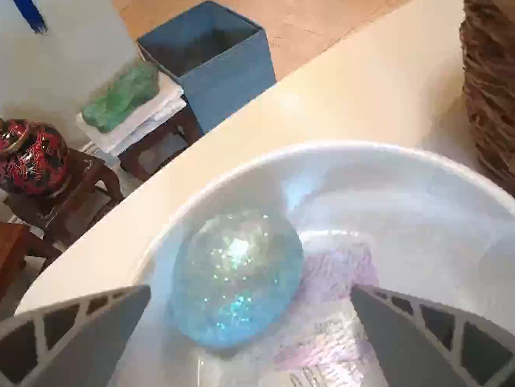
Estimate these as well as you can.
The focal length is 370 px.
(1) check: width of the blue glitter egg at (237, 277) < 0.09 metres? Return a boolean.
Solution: True
